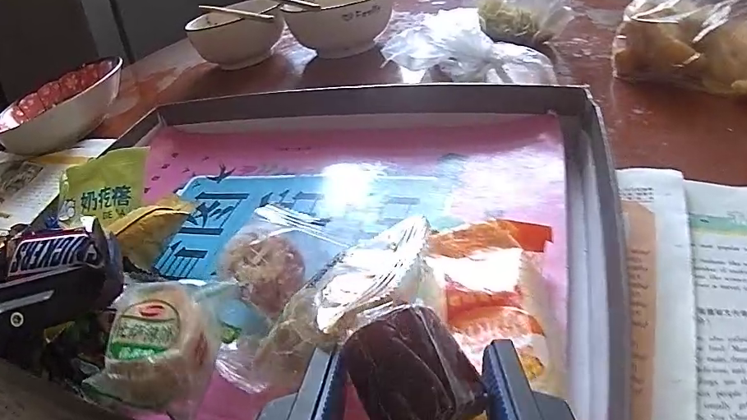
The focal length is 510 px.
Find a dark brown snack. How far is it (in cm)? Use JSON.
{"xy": [415, 383], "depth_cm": 10.3}
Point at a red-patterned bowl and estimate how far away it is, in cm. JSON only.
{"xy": [63, 108], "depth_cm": 37.7}
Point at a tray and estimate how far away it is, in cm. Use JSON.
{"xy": [597, 331], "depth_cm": 16.6}
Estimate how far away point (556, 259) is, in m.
0.200
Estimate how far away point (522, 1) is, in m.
0.430
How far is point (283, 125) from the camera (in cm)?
32.3
